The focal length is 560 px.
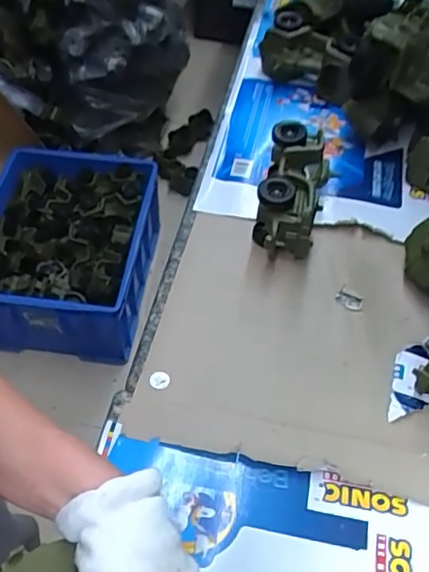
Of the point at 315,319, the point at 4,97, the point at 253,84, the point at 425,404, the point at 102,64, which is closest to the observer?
the point at 425,404

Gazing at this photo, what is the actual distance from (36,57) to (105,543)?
4.847 feet

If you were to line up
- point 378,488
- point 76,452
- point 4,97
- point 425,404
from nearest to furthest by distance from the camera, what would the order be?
point 76,452 → point 378,488 → point 425,404 → point 4,97

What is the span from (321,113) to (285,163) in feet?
0.73

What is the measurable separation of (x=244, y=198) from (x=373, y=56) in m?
0.23

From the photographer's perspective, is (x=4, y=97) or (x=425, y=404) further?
(x=4, y=97)

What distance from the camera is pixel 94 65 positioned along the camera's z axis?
1600mm

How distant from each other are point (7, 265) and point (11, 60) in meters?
0.53

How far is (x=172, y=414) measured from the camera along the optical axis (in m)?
0.55

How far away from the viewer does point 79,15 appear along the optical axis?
54.93 inches

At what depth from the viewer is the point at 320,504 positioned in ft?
1.65

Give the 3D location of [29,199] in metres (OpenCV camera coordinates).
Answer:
(-0.475, -0.222, 1.458)

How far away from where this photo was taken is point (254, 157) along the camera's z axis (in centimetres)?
82.1

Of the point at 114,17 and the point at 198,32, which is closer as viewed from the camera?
the point at 114,17

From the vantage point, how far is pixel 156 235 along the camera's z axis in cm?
163.4

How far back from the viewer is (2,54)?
1461 mm

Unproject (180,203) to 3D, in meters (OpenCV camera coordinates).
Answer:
(-0.106, -0.254, 1.763)

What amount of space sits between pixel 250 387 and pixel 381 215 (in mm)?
308

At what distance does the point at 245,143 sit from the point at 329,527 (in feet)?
1.80

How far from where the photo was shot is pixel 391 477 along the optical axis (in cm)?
51.9

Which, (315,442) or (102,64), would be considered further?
(102,64)

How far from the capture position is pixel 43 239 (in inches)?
55.81

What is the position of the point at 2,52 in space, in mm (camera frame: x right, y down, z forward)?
(-538, -590, 1463)
